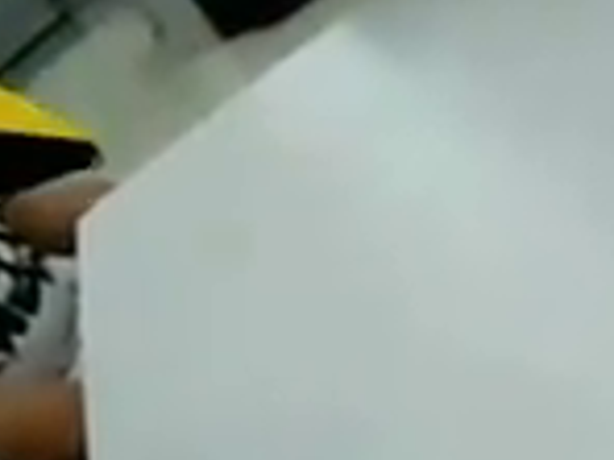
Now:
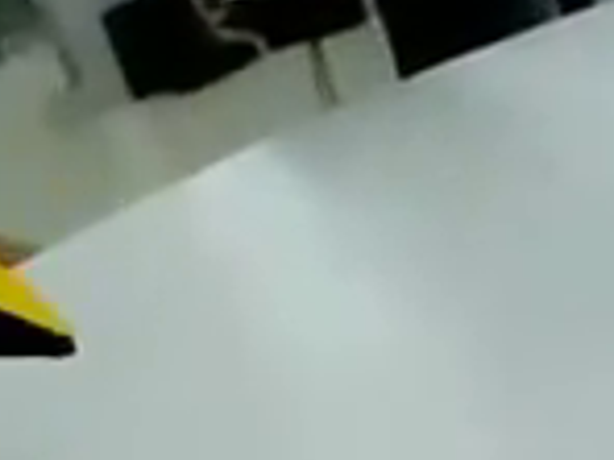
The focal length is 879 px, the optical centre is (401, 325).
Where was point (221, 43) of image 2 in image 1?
out of view
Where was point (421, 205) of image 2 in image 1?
[500, 49]
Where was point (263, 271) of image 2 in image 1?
[348, 145]
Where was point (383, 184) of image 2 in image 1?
[459, 39]
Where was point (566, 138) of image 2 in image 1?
out of view
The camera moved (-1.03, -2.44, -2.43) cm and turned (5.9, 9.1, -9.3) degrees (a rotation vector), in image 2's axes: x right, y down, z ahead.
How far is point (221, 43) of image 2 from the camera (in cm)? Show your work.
Match in image 1: out of view, so can't triangulate
Depth by eye ≈ 333.5 cm
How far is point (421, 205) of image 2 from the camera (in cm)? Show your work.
Match in image 1: (500, 49)
Lens distortion: too large to triangulate
Depth by eye ≈ 43.6 cm
